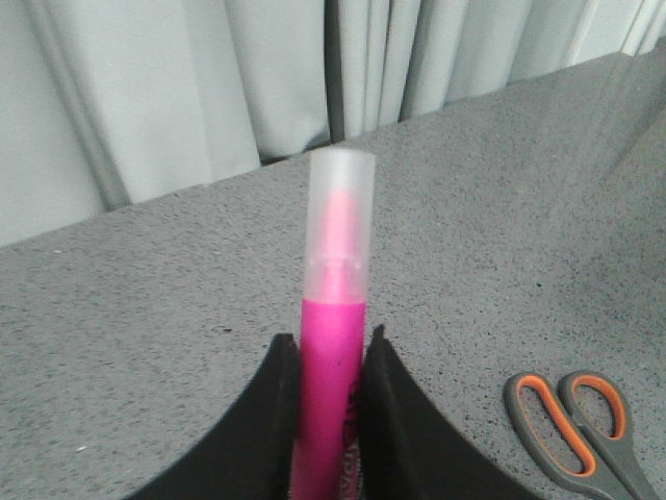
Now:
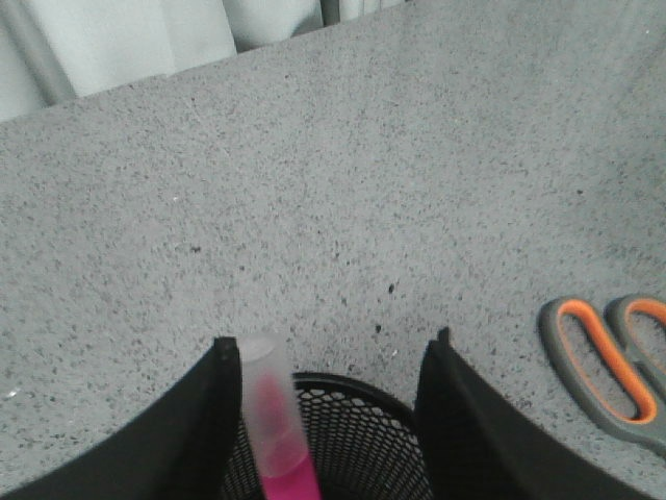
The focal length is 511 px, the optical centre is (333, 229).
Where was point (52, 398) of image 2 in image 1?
[114, 451]
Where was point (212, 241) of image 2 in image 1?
[241, 323]
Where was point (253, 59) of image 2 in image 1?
[274, 172]
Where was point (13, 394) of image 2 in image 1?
[82, 448]
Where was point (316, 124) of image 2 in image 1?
hidden
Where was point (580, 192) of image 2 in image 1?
[539, 285]
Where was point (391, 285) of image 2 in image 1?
hidden
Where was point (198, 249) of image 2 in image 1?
[229, 330]
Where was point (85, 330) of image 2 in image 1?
[140, 396]
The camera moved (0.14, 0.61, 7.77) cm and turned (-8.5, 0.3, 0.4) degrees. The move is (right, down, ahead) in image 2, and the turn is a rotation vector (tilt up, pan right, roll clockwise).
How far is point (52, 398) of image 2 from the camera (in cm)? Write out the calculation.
Match in image 1: (114, 451)
Lens distortion: small
With the camera's turn undone = (114, 451) rotated by (8.5, -0.3, -0.4) degrees = (123, 368)
Shift in x = 123 - 52 = 71 px
Pixels from centre = 123 - 333 = -210 px
Depth = (focal length * move right - pixels from centre * move ahead) / shift = (511 * 0.14 - (-210) * 7.77) / 71 = (71.54 - (-1631.7)) / 71 = 1703.24 / 71 = 24.0 cm
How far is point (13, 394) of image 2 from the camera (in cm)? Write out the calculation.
Match in image 1: (82, 448)
Lens distortion: small
With the camera's turn undone = (82, 448) rotated by (8.5, -0.3, -0.4) degrees = (93, 365)
Shift in x = 93 - 13 = 80 px
Pixels from centre = 93 - 333 = -240 px
Depth = (focal length * move right - pixels from centre * move ahead) / shift = (511 * 0.14 - (-240) * 7.77) / 80 = (71.54 - (-1864.8)) / 80 = 1936.34 / 80 = 24.2 cm
